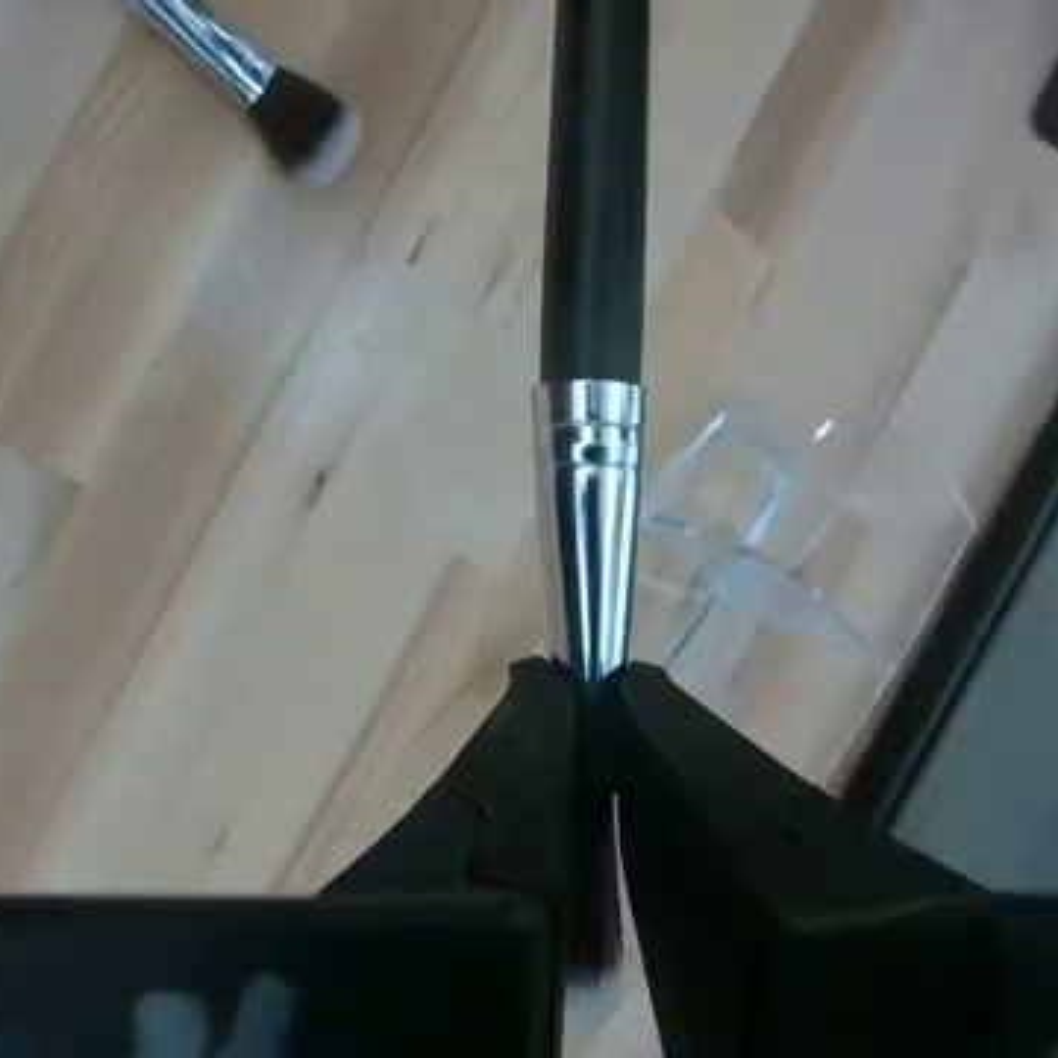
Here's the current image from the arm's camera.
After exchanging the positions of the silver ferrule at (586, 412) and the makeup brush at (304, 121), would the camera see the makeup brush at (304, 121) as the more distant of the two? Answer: no
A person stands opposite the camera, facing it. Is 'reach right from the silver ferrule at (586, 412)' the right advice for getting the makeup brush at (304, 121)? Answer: yes
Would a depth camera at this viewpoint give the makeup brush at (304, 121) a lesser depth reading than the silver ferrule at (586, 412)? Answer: no
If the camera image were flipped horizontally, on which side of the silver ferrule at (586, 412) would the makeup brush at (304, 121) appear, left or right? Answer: right
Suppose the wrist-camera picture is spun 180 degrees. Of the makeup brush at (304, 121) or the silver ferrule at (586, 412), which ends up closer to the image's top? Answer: the silver ferrule
